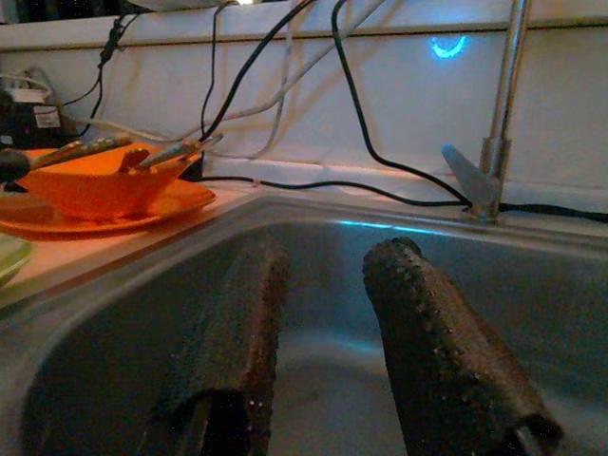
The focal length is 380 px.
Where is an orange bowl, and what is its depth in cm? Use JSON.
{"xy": [87, 189], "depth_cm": 33.9}
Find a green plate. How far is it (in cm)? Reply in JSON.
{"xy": [15, 251], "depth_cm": 26.3}
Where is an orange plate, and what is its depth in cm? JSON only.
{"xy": [22, 218], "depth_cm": 35.3}
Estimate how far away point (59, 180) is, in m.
0.33
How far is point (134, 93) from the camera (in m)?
0.60
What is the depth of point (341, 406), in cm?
37.8
